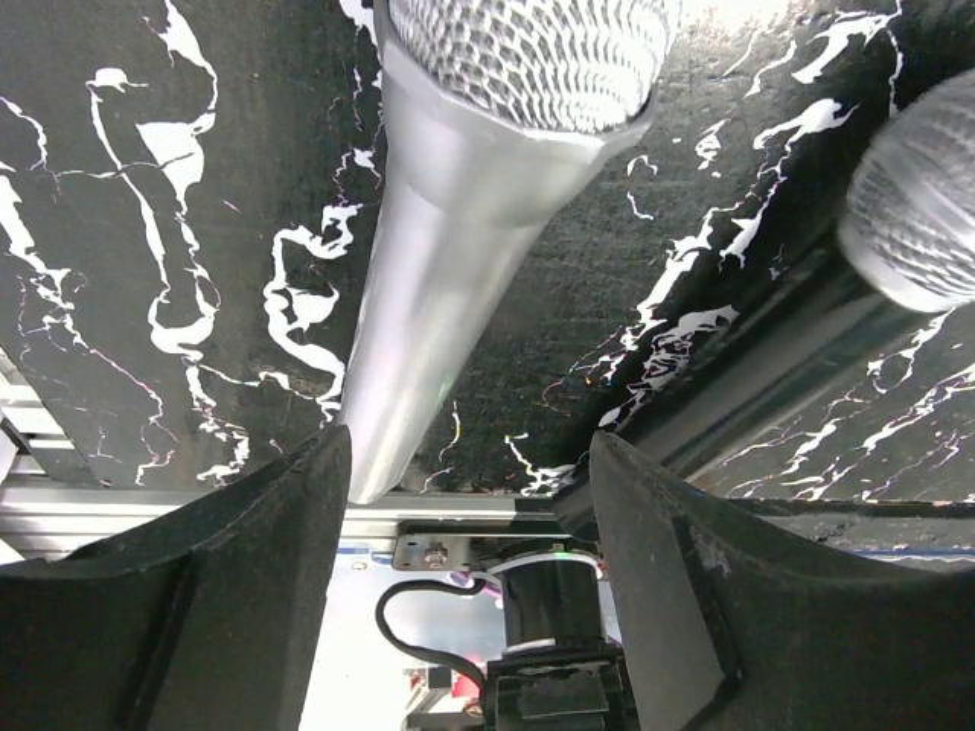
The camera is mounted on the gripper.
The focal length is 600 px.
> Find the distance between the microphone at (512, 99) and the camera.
About 0.098 m
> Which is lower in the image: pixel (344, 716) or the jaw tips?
Pixel (344, 716)
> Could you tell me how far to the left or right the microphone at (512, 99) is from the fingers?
Right 0.008 m
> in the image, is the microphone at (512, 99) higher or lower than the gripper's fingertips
Higher
